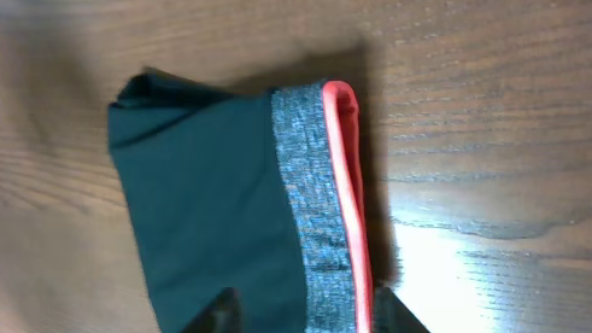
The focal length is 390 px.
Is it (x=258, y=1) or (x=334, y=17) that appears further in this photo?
(x=258, y=1)

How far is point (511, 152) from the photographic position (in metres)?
0.218

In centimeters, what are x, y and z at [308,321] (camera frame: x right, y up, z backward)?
(0.8, -10.4, -25.9)

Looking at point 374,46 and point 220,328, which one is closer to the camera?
point 220,328

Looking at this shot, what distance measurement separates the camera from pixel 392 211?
0.849 feet

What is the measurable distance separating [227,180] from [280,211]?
1.93 inches

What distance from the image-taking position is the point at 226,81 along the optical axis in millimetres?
306

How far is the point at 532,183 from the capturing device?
0.216 m

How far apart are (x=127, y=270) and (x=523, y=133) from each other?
38.0cm

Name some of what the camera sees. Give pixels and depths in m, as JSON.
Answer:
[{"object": "waistband", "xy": [329, 273], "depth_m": 0.249}]

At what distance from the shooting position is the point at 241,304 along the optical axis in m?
0.292

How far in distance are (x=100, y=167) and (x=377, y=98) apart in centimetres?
29.3

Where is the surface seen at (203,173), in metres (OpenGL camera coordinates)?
(-0.069, -0.005, -0.293)

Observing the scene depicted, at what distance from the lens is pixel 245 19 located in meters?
0.287

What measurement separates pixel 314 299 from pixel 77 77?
0.316 m

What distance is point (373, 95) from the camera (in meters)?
0.252

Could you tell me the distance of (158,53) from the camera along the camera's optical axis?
0.334 metres

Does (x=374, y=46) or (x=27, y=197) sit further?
(x=27, y=197)
